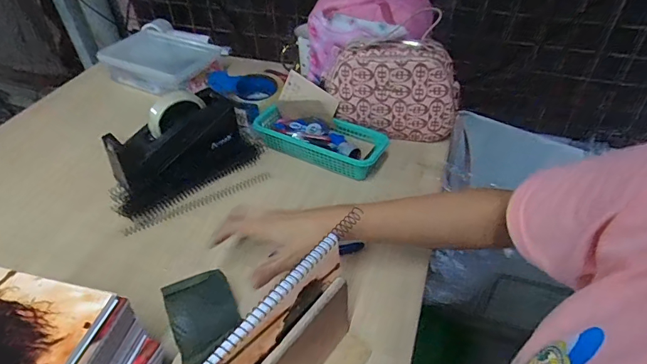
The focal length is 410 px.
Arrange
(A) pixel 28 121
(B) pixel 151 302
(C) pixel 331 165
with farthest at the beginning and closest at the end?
(A) pixel 28 121 → (C) pixel 331 165 → (B) pixel 151 302

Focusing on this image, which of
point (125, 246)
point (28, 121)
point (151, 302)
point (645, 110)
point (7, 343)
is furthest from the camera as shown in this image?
point (645, 110)

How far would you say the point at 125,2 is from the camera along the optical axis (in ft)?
3.556

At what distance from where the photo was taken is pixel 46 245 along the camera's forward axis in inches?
22.98

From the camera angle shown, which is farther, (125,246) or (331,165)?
(331,165)

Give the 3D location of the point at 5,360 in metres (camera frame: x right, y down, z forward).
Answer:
(-0.256, 0.144, 0.332)

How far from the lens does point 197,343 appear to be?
17.66 inches

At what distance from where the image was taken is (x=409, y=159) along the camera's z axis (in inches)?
27.69

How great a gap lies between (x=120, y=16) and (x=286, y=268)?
3.294ft

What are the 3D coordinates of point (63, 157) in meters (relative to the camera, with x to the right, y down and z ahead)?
(-0.454, -0.042, 0.720)

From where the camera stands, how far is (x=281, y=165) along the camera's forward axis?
2.334 feet

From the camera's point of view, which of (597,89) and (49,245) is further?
(597,89)

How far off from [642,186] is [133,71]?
903 mm

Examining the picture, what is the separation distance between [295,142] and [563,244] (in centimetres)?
44.7

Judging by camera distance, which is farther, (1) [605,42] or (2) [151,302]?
(1) [605,42]

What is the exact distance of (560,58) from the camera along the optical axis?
0.902 meters

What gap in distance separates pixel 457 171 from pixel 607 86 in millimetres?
454

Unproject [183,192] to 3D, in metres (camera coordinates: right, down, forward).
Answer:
(-0.220, 0.017, 0.648)

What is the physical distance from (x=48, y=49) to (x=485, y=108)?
1.206 m

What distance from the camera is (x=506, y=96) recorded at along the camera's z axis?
3.254 ft

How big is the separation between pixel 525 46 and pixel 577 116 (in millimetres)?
222

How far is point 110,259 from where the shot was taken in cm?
56.5

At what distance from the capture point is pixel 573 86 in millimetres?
908
